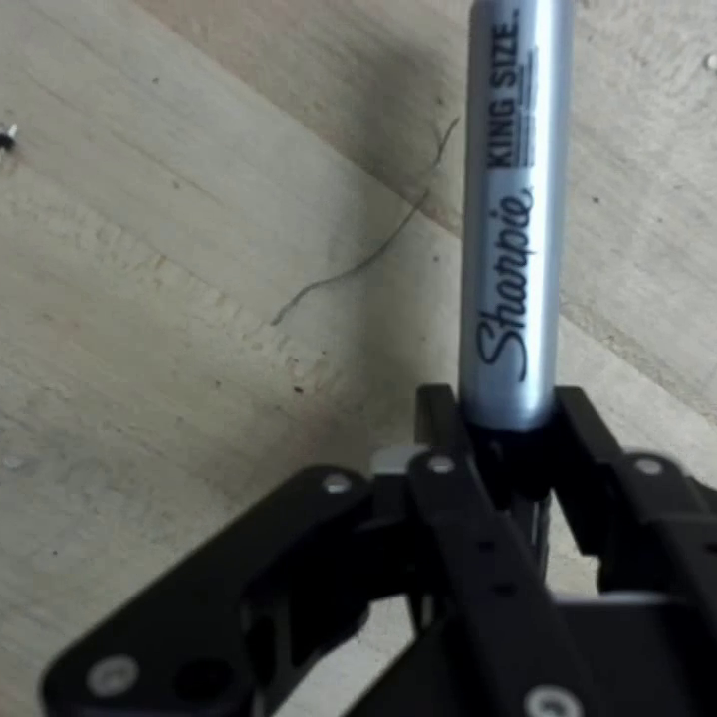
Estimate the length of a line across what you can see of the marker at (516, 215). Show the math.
True span: about 2.0 cm
Endpoints: (464, 213), (564, 217)
Span in the image = sqrt((564 - 464)^2 + (217 - 213)^2) = 100 px
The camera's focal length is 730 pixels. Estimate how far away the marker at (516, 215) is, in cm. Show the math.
Depth = focal length * true span / span in the image = 730 * 2.0 / 100 = 14.6 cm
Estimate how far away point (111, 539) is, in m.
0.198
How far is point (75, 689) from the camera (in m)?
0.078
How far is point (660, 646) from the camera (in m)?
0.088
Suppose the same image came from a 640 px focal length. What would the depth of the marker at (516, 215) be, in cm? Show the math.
Depth = focal length * true span / span in the image = 640 * 2.0 / 100 = 12.8 cm
